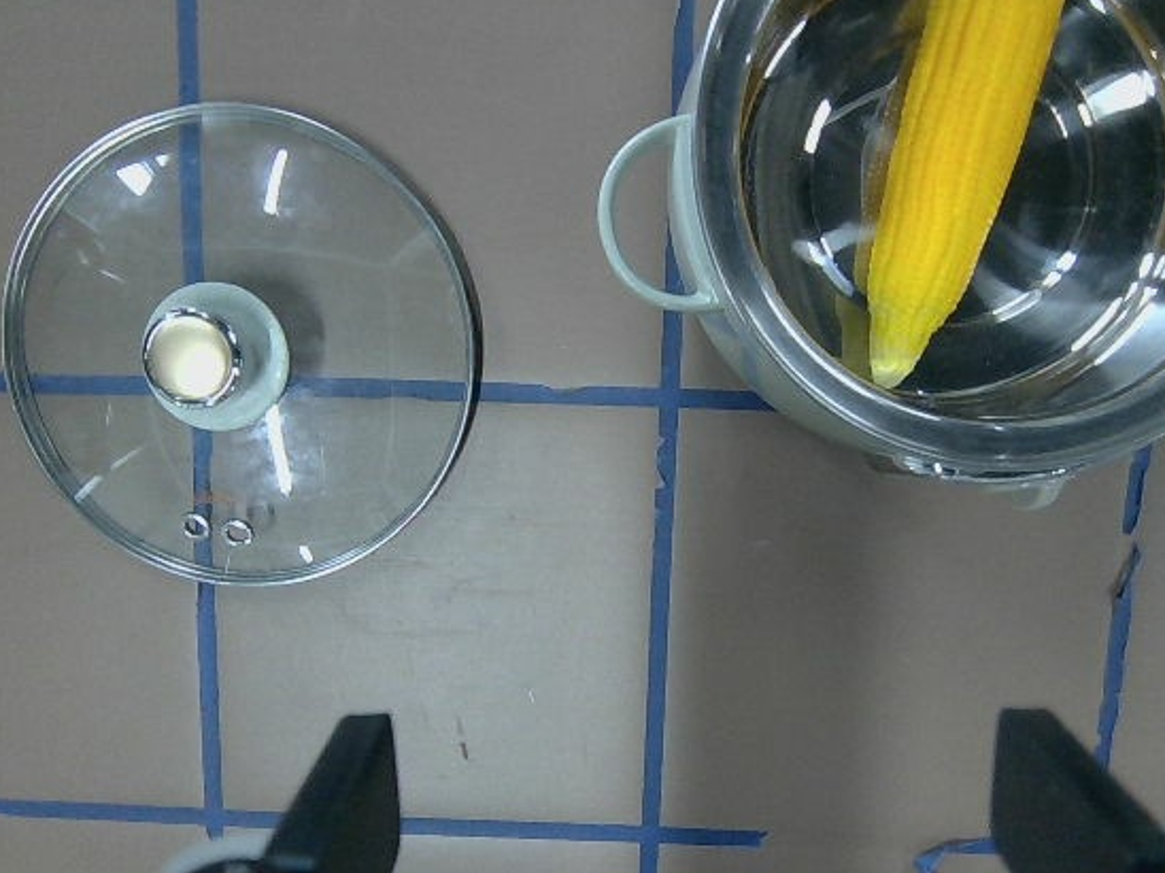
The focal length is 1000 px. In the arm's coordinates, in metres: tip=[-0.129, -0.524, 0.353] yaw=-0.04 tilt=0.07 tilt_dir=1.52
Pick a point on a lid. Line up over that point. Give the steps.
Lid: at (349, 313)
Where the gripper would land: (659, 483)
Offset right in the image ≈ -0.154 m
Offset up in the image ≈ 0.088 m
Image right, in the arm's axes = (cos(yaw), sin(yaw)) = (cos(-0.04), sin(-0.04)) = (0.999, -0.040)
Image up, in the arm's axes = (-sin(yaw), cos(yaw)) = (0.040, 0.999)
Move = offset right × image right + offset up × image up = -0.154 × (0.999, -0.040) + 0.088 × (0.040, 0.999) = (-0.150, 0.094) m
Target = tip + move = (-0.129, -0.524) + (-0.150, 0.094) = (-0.279, -0.430) m
Length of the move = √((-0.150)² + 0.094²) = 0.177 m
Lined up already (within 0.02 m)? 0.177 ≥ 0.02, so no
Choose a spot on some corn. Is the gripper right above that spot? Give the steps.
Corn: at (953, 162)
Where the gripper would land: (659, 483)
Offset right in the image ≈ 0.117 m
Offset up in the image ≈ 0.139 m
Image right, in the arm's axes = (cos(yaw), sin(yaw)) = (cos(-0.04), sin(-0.04)) = (0.999, -0.040)
Image up, in the arm's axes = (-sin(yaw), cos(yaw)) = (0.040, 0.999)
Move = offset right × image right + offset up × image up = 0.117 × (0.999, -0.040) + 0.139 × (0.040, 0.999) = (0.122, 0.134) m
Target = tip + move = (-0.129, -0.524) + (0.122, 0.134) = (-0.007, -0.390) m
Length of the move = √(0.122² + 0.134²) = 0.181 m
Lined up (within 0.02 m)? 0.181 ≥ 0.02, so no
